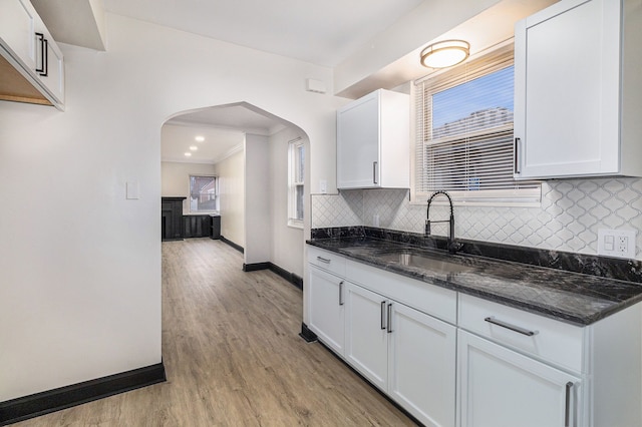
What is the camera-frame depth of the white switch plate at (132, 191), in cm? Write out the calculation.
Edges: (132, 181), (132, 200)
Real size across the view ~ 14.0 cm
Apparent size = 200 - 181 = 19 px
Focal length ~ 320 px
Depth = focal length * real size / apparent size = 320 * 14.0 / 19 = 235.8 cm
